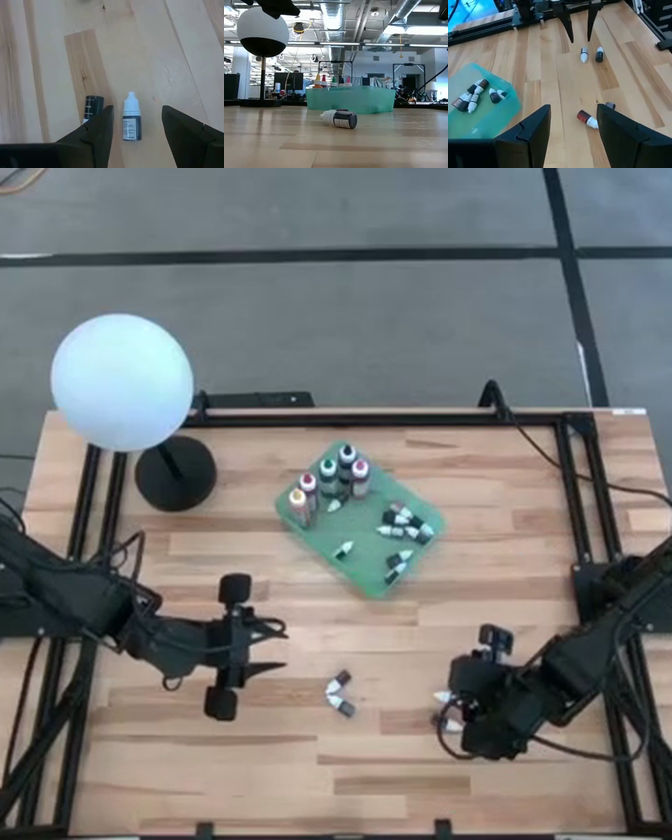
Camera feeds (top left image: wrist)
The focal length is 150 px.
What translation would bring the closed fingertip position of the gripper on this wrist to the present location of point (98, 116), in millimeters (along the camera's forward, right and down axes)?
(-22, -26, -1)

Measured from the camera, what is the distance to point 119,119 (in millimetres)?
164

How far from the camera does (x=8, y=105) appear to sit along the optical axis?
7.14 inches

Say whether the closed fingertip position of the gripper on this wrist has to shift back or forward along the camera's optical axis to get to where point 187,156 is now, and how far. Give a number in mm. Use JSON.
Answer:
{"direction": "back", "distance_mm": 38}

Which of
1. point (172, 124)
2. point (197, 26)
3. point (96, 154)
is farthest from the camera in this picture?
point (197, 26)

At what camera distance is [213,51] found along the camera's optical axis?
16.6 cm

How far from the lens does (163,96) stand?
6.43 inches

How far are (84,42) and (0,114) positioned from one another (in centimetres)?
12.6

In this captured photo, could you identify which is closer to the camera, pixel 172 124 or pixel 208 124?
pixel 172 124

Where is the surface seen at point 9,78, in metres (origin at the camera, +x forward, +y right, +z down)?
(0.188, -0.121, -0.006)

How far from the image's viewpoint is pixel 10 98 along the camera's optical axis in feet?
0.600

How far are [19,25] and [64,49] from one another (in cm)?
7.0

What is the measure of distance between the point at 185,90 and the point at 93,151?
13.6cm

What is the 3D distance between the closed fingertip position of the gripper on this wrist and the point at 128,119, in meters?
0.041

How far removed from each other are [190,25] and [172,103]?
9.8 cm

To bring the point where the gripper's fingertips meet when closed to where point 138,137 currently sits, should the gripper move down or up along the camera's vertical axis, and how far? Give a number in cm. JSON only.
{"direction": "down", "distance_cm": 3.2}

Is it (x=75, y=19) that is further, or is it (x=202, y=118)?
(x=75, y=19)

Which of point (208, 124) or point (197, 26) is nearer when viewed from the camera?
point (208, 124)

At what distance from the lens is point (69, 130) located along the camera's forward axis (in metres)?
0.168

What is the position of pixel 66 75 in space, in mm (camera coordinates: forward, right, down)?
(181, -52, -10)

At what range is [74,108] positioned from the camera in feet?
0.564

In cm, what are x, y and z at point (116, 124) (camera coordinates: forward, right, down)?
(16.4, 0.5, 4.3)

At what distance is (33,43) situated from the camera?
0.634ft

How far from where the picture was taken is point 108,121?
8.4 centimetres

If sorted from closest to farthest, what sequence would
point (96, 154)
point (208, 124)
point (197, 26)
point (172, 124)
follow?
point (96, 154) → point (172, 124) → point (208, 124) → point (197, 26)

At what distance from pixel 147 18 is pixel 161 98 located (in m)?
0.100

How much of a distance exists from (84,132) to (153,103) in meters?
0.112
